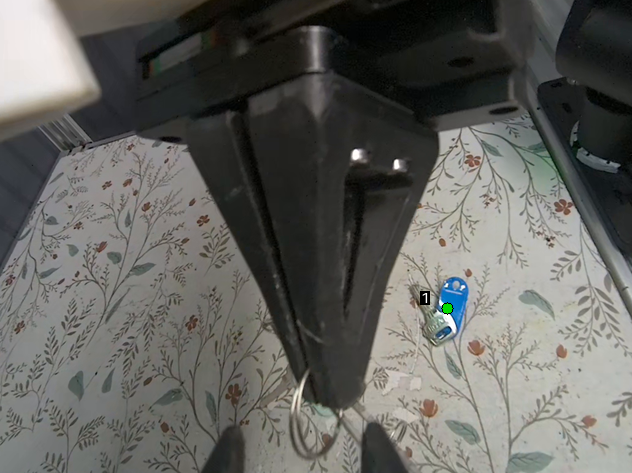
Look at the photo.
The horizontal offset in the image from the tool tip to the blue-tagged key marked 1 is 4.8 inches to the right.
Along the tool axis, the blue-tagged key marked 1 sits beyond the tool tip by 8.0 inches.
